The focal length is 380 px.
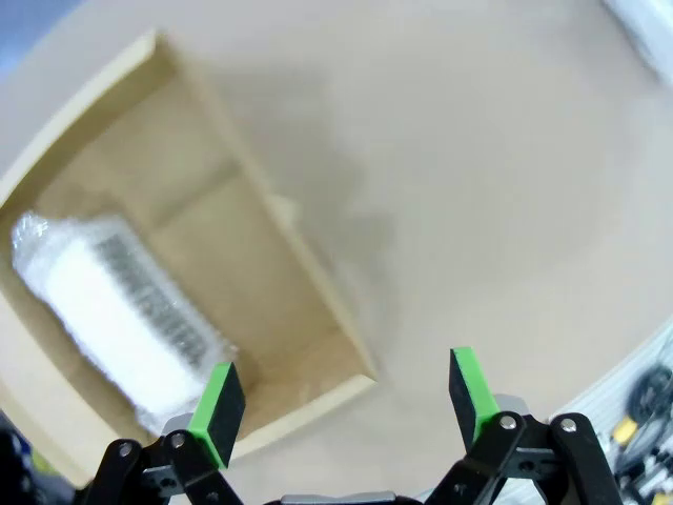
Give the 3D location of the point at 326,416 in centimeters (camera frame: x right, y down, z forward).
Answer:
(-1.2, 14.8, 34.0)

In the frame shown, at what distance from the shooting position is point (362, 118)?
0.862 feet

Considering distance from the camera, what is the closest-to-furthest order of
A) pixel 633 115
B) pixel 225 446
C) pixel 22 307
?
pixel 225 446
pixel 22 307
pixel 633 115

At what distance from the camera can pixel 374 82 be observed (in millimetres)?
255

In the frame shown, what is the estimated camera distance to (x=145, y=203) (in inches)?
10.29

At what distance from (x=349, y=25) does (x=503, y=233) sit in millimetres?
205

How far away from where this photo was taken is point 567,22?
24.7 centimetres

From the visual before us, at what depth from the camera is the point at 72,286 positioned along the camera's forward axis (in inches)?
7.72

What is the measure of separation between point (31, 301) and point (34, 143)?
0.380ft

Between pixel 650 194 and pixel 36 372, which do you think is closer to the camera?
pixel 36 372

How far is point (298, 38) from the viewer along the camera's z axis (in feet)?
0.79

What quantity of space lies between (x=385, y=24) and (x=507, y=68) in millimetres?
103

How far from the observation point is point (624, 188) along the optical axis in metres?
0.30

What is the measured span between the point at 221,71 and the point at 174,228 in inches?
4.79

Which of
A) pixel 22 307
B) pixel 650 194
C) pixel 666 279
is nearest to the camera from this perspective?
pixel 22 307

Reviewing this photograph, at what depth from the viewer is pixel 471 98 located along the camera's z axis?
10.41 inches

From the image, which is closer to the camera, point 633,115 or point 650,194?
point 633,115

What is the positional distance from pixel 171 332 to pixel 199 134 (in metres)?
0.14

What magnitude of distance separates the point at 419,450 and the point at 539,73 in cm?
38.4

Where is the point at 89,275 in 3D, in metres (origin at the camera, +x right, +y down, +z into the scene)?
(-0.153, 0.010, 0.199)

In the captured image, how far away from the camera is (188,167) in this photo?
258mm

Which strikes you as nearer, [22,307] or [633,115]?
[22,307]

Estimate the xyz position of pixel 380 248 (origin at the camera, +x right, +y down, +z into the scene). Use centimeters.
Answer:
(3.1, -0.8, 29.5)
